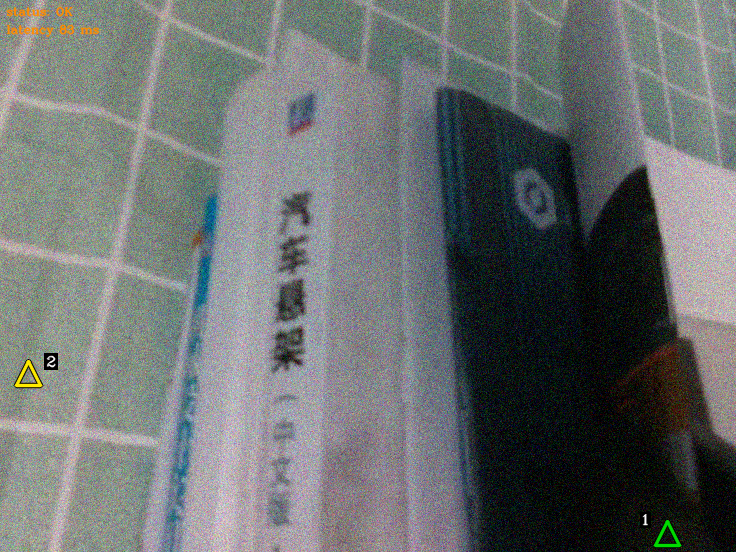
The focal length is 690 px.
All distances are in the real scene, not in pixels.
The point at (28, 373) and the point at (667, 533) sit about 153mm from each other.
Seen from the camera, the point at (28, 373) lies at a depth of 177mm.
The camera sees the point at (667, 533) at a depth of 81mm.
